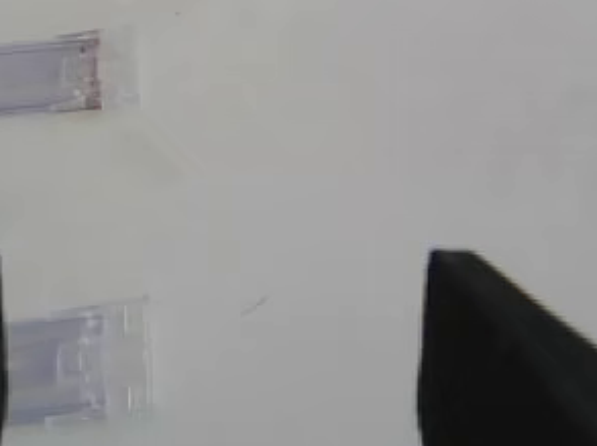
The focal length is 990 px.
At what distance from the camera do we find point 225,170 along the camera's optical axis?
34.9 cm

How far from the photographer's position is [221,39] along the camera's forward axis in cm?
38.2

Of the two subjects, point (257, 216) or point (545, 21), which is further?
point (545, 21)

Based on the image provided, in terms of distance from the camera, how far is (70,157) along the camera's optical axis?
348 mm

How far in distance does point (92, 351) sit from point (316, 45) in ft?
0.483

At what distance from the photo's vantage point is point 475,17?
394 mm

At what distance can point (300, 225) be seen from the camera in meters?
0.341

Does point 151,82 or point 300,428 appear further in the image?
point 151,82

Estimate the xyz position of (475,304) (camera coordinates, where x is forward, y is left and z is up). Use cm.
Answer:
(10.8, -1.8, -0.8)

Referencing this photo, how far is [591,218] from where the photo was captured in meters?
0.349

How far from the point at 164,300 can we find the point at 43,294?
0.128ft

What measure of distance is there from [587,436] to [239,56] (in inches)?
12.12

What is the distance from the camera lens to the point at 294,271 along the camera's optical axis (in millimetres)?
331

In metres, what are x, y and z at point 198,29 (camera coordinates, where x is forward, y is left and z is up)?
(0.384, 0.039, 0.076)

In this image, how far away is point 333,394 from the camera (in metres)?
0.311

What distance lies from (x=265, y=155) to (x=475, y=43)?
0.320ft

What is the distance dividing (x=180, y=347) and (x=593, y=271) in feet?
0.449

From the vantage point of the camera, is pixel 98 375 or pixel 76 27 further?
pixel 76 27

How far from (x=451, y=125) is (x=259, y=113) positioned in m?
0.070

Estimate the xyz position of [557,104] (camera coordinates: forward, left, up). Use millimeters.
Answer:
(374, -95, 44)

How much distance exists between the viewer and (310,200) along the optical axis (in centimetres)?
34.5
